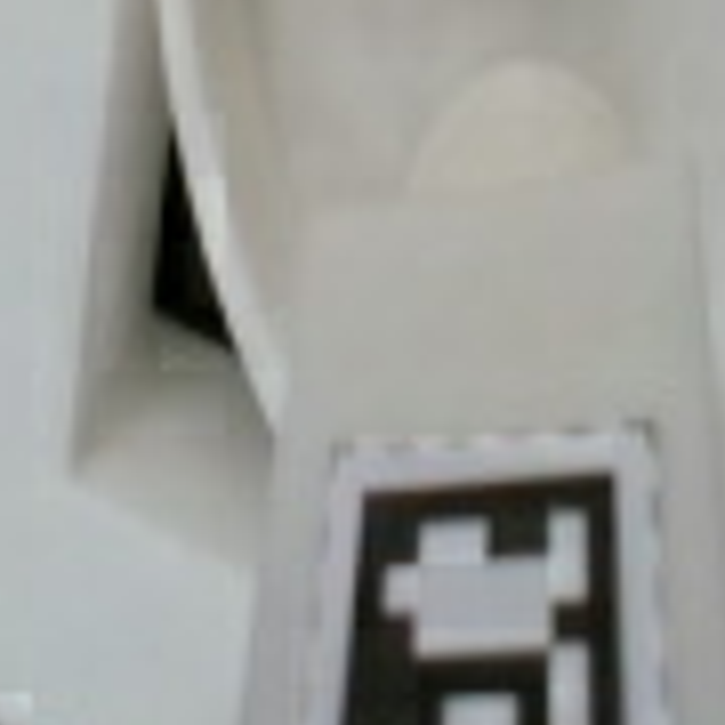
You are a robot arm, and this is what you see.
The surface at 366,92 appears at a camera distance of 6 in.
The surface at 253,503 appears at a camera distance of 6 in.
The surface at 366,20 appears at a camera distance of 6 in.
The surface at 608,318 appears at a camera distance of 4 in.
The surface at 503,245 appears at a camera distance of 4 in.
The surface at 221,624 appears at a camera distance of 5 in.
